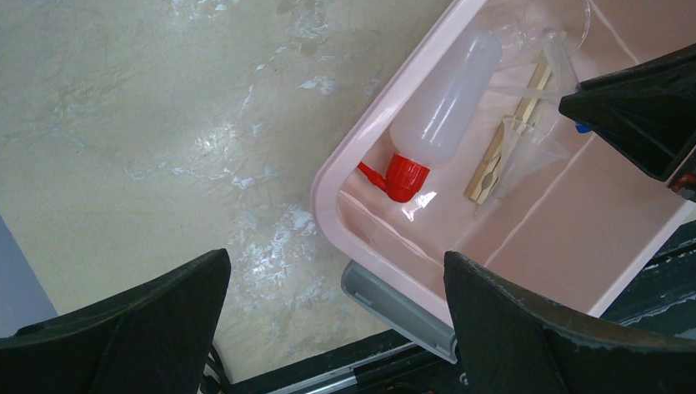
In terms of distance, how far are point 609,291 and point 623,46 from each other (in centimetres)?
22.0

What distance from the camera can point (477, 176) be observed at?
356mm

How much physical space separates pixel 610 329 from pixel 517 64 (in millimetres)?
332

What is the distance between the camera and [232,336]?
355 millimetres

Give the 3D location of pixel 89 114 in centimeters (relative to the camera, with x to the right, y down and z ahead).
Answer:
(-20.6, -6.6, 28.7)

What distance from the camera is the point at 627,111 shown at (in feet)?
0.68

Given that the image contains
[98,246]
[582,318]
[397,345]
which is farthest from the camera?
[397,345]

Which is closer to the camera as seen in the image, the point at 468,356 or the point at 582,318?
the point at 582,318

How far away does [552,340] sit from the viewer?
6.9cm

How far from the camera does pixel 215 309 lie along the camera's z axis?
0.432 ft

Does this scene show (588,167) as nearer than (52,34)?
No

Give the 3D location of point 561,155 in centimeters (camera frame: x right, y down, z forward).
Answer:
(21.2, -4.1, 35.2)

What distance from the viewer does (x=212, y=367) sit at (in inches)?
13.51

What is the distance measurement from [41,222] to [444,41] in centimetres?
34.2

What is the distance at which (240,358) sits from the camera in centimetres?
36.3

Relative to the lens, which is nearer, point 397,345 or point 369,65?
point 369,65

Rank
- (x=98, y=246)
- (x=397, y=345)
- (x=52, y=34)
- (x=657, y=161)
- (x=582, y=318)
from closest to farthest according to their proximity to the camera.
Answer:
(x=582, y=318) < (x=657, y=161) < (x=52, y=34) < (x=98, y=246) < (x=397, y=345)

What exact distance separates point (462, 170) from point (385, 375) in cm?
24.0

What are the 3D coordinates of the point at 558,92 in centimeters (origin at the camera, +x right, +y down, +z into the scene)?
(21.0, -10.4, 35.2)

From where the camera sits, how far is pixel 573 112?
242 mm

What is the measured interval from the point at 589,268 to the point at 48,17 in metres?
0.44

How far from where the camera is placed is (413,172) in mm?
300

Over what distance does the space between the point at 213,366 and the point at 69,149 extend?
22.9cm
